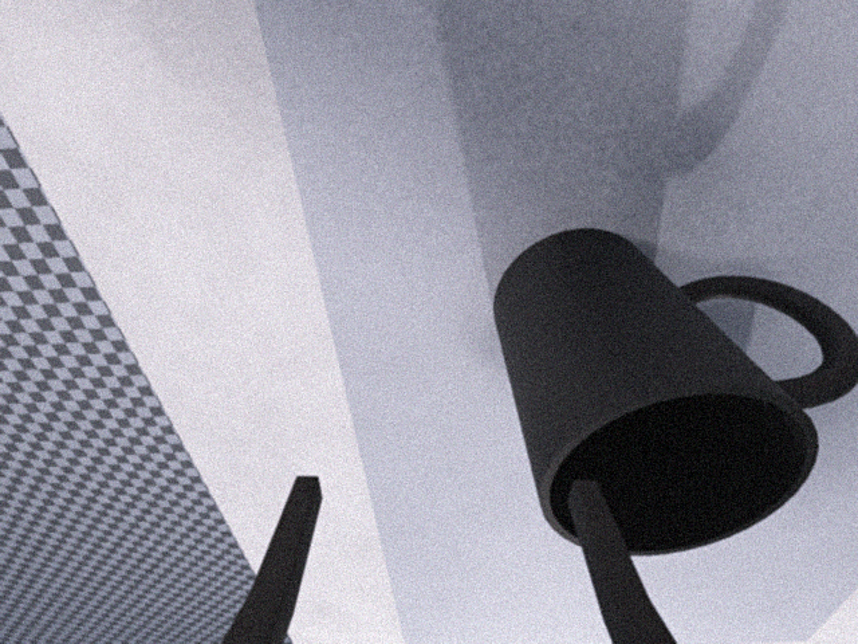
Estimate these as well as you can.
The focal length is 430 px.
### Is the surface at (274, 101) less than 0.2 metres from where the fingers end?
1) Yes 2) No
1

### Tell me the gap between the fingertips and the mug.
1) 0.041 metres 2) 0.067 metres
2

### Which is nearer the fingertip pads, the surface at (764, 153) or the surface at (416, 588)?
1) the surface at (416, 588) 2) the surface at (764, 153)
2

